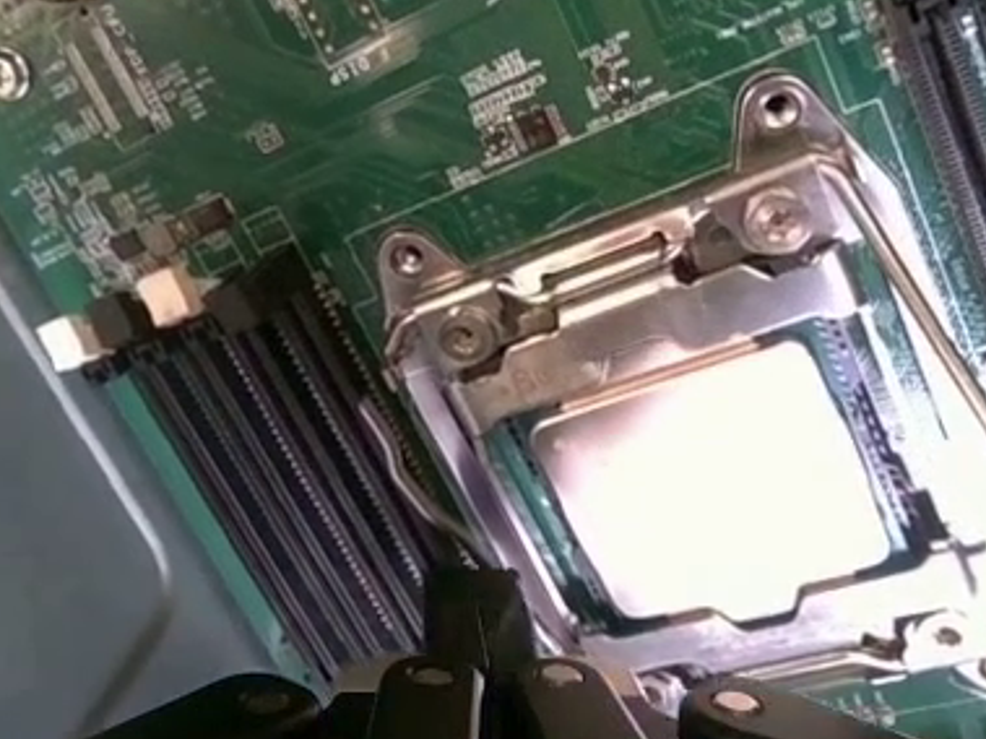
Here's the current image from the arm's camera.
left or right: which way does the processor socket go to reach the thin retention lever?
Left
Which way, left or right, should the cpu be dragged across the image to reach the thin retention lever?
Left
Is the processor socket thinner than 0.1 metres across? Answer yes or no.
Yes
